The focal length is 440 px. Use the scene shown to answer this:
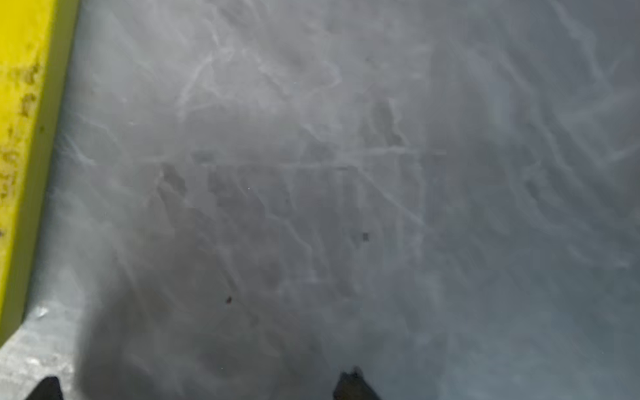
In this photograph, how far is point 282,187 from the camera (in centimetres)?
10.5

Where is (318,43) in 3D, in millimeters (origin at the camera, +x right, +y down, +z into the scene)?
(-1, -34, 103)

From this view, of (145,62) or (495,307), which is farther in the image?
(495,307)

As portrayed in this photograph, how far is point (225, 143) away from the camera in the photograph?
0.328ft

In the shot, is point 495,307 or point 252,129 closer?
point 252,129

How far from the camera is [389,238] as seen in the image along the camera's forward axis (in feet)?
0.371

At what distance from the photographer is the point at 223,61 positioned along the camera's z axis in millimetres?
97

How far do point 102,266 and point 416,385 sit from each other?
3.12 inches

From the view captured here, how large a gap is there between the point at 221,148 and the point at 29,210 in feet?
0.145

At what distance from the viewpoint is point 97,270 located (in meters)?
0.096

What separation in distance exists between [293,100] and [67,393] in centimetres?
8.5

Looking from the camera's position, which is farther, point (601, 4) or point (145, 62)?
point (601, 4)

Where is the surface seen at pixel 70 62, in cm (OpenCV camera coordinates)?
(-5.7, -2.9, 8.8)

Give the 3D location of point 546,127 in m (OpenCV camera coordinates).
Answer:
(0.050, -0.017, 0.119)

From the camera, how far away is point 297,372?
0.366 ft

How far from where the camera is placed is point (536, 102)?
118mm

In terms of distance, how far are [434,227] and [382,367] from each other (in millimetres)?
34

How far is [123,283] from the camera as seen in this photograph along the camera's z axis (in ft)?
0.322

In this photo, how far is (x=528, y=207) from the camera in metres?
0.121

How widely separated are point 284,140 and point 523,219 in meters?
0.059

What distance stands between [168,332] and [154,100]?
5.1cm
